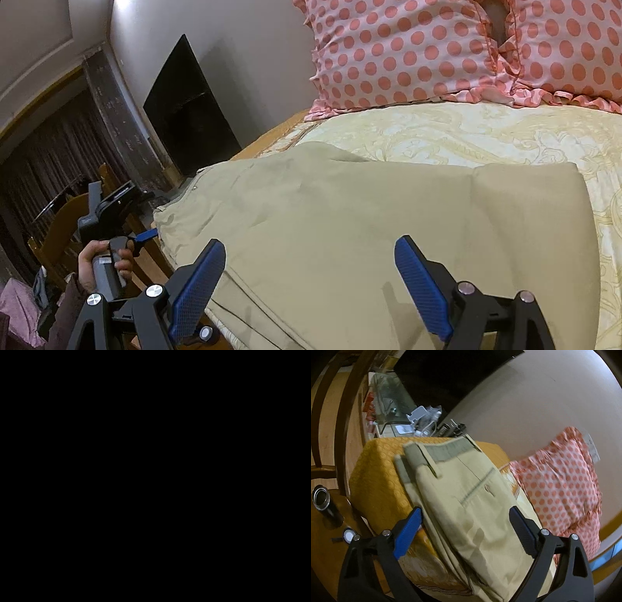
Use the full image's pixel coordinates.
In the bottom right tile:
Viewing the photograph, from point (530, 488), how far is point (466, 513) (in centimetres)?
44.7

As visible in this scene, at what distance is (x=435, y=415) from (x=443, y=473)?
499 mm

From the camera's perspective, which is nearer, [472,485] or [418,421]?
[472,485]

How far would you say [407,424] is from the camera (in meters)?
0.522

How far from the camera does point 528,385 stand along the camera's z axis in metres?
0.465

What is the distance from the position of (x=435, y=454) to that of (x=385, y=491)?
0.257 feet

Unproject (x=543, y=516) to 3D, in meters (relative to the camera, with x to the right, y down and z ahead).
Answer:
(0.360, 0.184, 0.451)

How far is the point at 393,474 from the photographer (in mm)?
109

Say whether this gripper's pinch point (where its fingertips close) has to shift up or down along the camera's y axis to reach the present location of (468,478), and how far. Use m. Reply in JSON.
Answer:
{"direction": "up", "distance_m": 0.034}

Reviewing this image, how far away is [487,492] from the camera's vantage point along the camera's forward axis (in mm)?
181

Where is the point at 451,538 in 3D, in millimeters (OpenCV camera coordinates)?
(-13, 56, 100)

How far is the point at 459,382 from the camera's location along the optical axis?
0.479m

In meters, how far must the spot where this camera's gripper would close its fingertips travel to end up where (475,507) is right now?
0.025

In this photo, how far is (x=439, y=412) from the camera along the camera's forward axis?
0.528 m

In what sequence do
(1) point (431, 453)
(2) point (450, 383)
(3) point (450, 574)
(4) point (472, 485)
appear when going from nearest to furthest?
(3) point (450, 574)
(1) point (431, 453)
(4) point (472, 485)
(2) point (450, 383)

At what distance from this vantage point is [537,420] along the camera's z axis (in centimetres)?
51.0

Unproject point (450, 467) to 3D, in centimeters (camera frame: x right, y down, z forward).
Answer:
(-2.2, -1.4, 16.2)

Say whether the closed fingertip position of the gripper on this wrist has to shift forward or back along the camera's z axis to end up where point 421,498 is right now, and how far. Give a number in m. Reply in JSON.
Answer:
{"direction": "back", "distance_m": 0.021}

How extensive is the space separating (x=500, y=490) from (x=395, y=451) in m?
0.174

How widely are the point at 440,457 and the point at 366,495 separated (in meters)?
0.137

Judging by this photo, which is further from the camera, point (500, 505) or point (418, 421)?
point (418, 421)

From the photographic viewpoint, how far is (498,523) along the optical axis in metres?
0.163

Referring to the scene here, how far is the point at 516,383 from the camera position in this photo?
49.4 centimetres

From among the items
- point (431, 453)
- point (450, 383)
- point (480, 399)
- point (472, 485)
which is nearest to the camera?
point (431, 453)

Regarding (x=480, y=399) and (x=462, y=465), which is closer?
(x=462, y=465)

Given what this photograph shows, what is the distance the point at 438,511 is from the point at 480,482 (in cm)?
9.7

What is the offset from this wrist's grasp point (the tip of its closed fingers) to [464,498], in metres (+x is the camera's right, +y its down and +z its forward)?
(-0.002, -0.009, 0.017)
